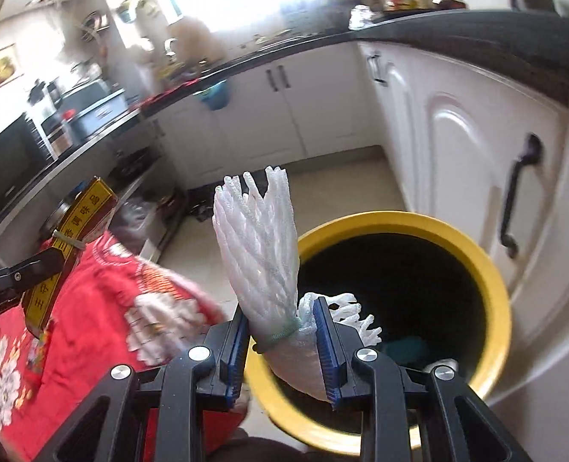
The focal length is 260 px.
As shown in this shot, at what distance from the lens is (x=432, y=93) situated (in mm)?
316

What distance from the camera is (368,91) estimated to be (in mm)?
1107

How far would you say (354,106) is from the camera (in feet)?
3.889

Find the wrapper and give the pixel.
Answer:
(71, 237)

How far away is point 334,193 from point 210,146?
78.0cm

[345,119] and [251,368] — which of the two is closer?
[251,368]

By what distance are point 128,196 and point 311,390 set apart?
1.403 m

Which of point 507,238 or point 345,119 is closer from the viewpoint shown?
point 507,238

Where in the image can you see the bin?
(494, 300)

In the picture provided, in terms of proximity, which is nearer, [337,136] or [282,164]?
[337,136]

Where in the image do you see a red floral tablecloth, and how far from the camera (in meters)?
(100, 300), 0.288 meters

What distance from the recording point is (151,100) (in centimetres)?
127.6

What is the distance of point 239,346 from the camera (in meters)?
0.087

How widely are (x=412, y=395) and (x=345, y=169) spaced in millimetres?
1414

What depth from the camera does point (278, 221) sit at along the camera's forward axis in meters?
0.121

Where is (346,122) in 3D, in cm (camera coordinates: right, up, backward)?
(32.0, 56.7, -125.4)

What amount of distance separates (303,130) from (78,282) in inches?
49.48

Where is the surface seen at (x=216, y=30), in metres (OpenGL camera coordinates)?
(-0.475, 1.430, -1.407)

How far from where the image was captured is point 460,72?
19.8cm

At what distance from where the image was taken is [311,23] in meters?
1.278

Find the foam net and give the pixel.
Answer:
[261, 258]
